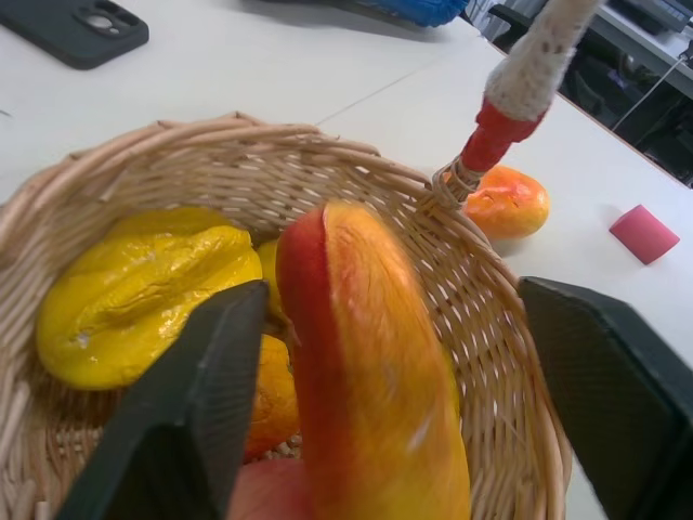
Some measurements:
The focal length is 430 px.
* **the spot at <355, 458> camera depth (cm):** 10.3
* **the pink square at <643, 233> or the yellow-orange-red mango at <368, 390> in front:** yellow-orange-red mango
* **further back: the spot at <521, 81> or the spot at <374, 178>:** spot at <374, 178>
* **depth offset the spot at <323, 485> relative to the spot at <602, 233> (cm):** -29.9
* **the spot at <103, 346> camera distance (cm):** 15.3
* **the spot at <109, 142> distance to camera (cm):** 14.9
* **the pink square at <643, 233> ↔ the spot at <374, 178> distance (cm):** 32.9
